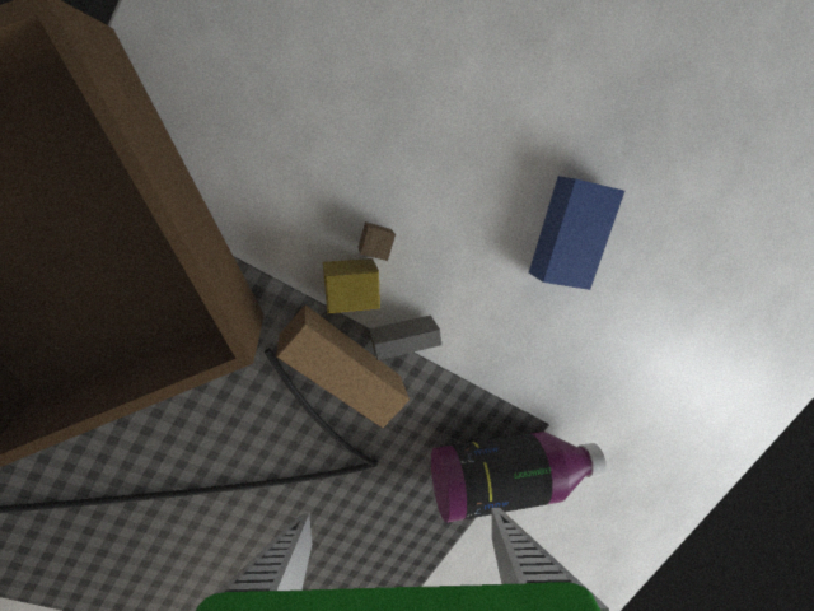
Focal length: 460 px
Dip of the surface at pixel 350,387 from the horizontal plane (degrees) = 0 degrees
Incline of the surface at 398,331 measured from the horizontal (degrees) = 89 degrees
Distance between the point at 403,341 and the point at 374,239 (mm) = 82 millimeters
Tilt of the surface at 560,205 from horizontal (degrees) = 89 degrees
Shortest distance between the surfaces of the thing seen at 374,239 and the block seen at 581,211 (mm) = 125 millimeters
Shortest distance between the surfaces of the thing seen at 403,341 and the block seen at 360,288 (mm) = 28 millimeters
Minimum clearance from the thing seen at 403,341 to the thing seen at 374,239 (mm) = 58 millimeters
